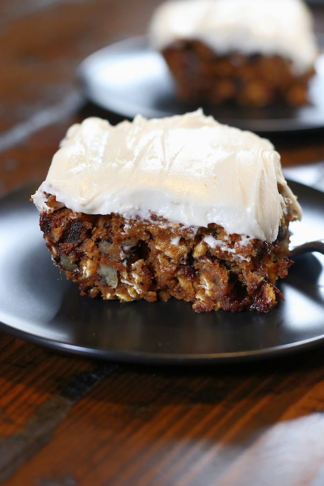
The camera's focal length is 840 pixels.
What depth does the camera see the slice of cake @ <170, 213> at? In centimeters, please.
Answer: 25.6 centimeters
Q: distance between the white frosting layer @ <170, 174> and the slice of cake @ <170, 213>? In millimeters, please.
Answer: 13 millimeters
